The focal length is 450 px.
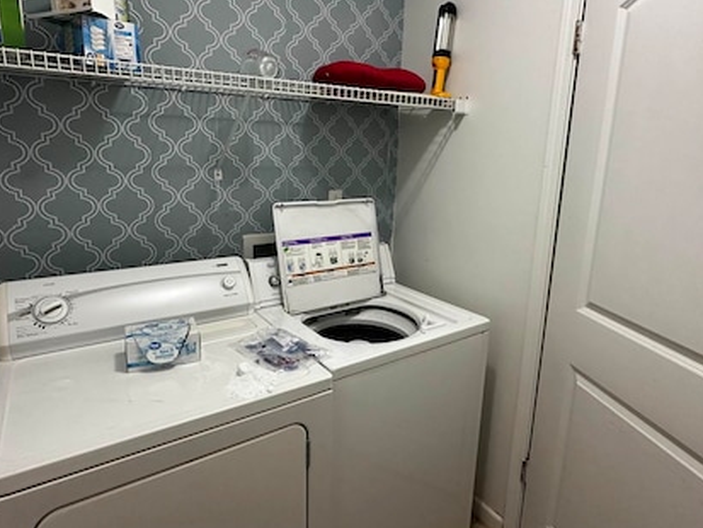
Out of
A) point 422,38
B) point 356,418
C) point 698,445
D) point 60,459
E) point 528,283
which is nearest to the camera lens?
point 60,459

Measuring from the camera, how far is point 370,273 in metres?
1.89

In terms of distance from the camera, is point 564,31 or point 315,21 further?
point 315,21

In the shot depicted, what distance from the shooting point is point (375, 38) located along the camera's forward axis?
2.01 m

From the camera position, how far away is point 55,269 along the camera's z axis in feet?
4.90

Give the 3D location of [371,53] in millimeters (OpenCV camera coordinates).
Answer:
(92, -974, 2016)

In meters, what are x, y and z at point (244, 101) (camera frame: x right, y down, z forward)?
(-0.42, -0.64, 1.71)

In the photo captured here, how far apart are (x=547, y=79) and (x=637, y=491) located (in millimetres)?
1242

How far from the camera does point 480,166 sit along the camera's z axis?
1754mm

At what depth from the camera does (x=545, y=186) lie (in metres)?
1.49

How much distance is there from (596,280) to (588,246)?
0.34ft

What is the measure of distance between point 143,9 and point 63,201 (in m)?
0.71

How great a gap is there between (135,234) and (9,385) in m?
0.65

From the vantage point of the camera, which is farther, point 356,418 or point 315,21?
point 315,21

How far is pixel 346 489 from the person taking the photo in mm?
1412

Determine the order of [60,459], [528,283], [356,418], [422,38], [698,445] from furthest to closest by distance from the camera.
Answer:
[422,38] → [528,283] → [356,418] → [698,445] → [60,459]

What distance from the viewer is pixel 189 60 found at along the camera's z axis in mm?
1573

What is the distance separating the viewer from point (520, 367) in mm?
1699

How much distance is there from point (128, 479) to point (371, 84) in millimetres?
1426

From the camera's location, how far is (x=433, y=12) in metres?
1.90

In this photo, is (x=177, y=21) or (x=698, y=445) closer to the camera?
(x=698, y=445)

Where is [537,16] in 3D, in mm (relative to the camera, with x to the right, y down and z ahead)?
(619, -833, 1471)

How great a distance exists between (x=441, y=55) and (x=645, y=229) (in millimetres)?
1046
